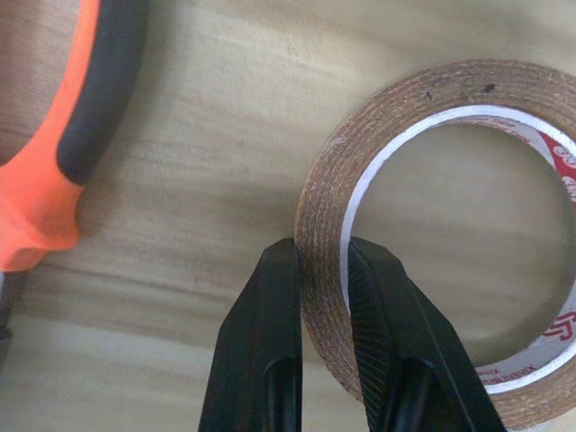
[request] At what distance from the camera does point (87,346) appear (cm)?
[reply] 10.2
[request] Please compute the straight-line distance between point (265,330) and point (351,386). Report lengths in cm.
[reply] 4.7
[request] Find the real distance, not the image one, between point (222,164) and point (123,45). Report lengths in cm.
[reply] 3.7
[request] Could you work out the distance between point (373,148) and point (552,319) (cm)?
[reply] 8.5
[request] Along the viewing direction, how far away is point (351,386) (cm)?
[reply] 9.5
